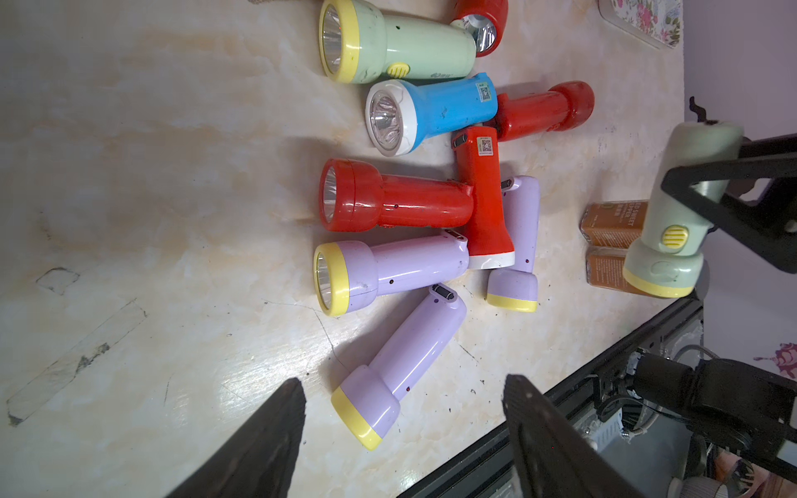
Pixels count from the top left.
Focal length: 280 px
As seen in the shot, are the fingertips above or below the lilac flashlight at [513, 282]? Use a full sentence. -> In the shot, the fingertips are below the lilac flashlight at [513, 282].
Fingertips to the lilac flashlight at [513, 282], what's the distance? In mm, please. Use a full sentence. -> The gap between the jaw tips and the lilac flashlight at [513, 282] is about 192 mm.
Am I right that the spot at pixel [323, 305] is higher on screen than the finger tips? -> Yes.
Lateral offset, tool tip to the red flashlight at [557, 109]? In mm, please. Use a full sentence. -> The side offset from the fingertips to the red flashlight at [557, 109] works out to 155 mm right.
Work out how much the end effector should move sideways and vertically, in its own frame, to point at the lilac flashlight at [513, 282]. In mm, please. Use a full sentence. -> To center the lilac flashlight at [513, 282] on the tool axis, the gripper moves 103 mm right and 62 mm down.
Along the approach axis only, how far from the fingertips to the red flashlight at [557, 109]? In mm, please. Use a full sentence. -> Measured along the approach axis, the fingertips are short of the red flashlight at [557, 109] by 239 mm.
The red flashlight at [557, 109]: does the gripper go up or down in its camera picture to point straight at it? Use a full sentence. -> In the wrist camera image, pointing straight at the red flashlight at [557, 109] requires the gripper to move up.
